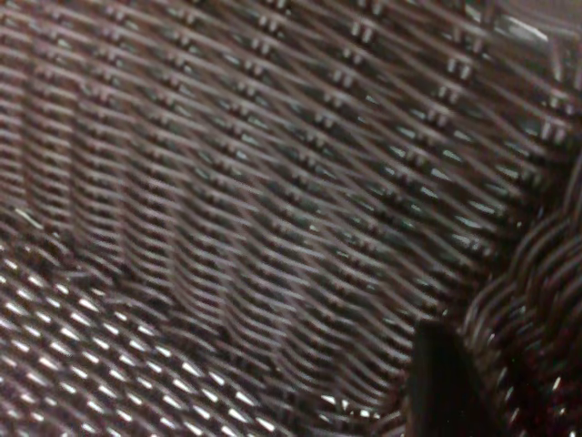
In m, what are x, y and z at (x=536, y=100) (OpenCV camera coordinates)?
(0.059, -0.029, 0.132)

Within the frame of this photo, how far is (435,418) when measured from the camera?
0.089m

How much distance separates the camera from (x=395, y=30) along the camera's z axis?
0.138 metres

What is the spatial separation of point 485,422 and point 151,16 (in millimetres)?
140

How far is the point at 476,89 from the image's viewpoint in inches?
5.36

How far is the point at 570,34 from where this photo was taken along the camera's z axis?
0.124 m

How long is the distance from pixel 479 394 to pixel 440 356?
0.044 feet

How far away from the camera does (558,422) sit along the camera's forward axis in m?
0.126

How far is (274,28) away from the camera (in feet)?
0.496

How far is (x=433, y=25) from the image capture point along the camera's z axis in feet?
0.440

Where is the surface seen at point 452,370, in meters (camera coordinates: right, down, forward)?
(0.031, 0.027, 0.102)

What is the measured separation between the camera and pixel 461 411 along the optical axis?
3.52 inches

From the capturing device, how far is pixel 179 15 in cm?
16.2

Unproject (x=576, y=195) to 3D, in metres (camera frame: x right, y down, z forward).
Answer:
(0.069, -0.007, 0.133)

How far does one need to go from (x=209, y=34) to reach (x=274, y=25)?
0.068 feet
